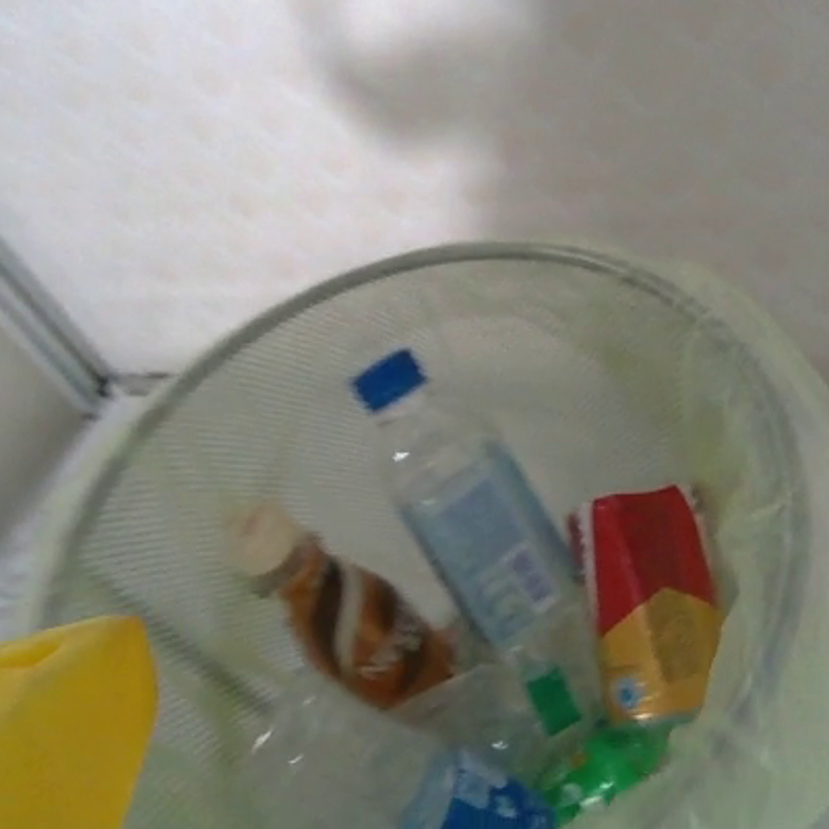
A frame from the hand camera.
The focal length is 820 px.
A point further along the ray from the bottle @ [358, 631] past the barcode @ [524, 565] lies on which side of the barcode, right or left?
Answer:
Right.
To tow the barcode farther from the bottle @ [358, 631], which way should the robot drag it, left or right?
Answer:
Right.
